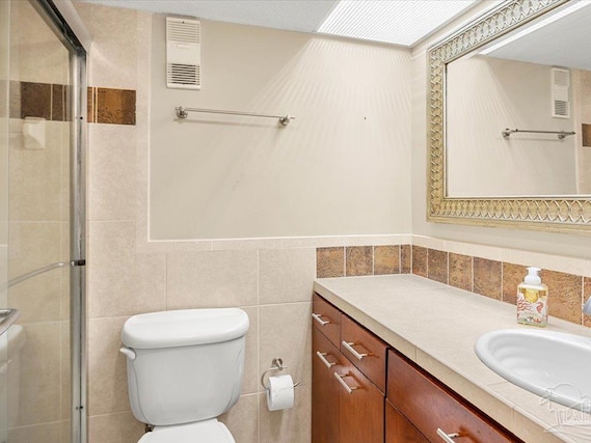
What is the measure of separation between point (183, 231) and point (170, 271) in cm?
18

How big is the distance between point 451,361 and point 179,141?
4.41 ft

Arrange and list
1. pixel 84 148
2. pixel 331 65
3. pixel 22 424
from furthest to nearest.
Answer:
pixel 331 65 → pixel 84 148 → pixel 22 424

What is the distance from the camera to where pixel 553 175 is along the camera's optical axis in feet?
3.93

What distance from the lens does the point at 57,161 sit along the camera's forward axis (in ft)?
4.26

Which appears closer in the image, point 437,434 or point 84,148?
point 437,434

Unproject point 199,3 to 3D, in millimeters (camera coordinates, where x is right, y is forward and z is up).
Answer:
(-386, 1541, 885)

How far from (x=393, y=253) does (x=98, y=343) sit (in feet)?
4.57

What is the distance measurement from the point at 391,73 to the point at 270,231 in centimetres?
103

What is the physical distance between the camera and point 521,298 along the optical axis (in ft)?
3.73

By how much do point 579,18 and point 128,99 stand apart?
1629 millimetres

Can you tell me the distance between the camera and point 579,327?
109 centimetres

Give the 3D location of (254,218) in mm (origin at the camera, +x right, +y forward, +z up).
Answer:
(-185, 1741, 14)

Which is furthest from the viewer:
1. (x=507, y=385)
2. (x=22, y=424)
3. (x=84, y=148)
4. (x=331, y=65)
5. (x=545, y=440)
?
(x=331, y=65)

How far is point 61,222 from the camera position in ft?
4.42

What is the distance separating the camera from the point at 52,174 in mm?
1254

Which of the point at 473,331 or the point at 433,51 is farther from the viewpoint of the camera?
the point at 433,51

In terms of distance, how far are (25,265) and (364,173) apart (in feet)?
4.66

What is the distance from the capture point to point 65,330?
139 cm

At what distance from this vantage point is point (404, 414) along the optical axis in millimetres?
1005

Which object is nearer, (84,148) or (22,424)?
(22,424)

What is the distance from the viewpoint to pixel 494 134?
4.77 ft

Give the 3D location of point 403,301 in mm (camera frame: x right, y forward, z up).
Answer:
(407, 1404, -300)
